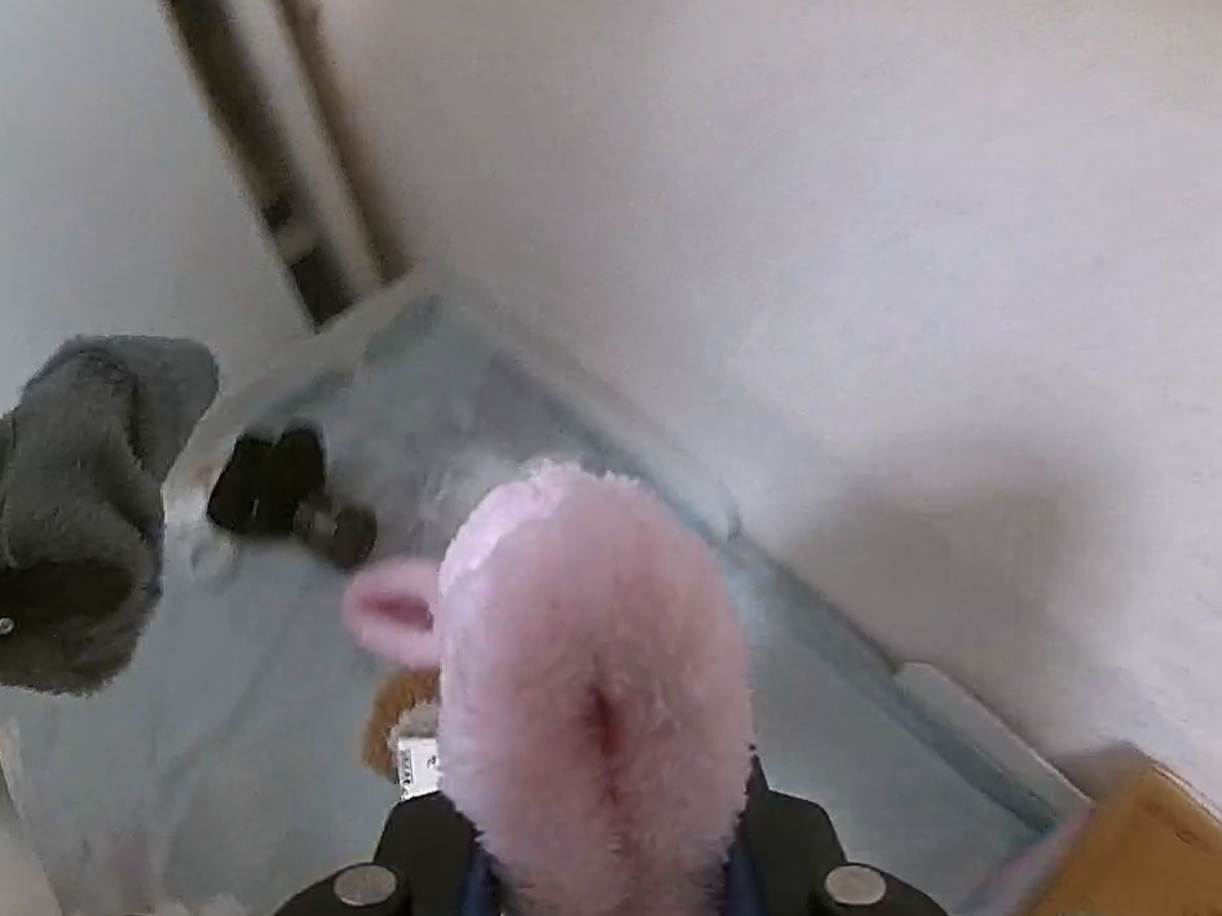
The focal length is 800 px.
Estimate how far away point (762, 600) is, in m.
0.340
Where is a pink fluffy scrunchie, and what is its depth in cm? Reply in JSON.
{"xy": [603, 752], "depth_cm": 8.7}
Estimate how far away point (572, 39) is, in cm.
23.4
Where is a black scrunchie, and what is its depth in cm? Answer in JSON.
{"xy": [260, 481], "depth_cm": 37.9}
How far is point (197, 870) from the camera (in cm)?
29.6
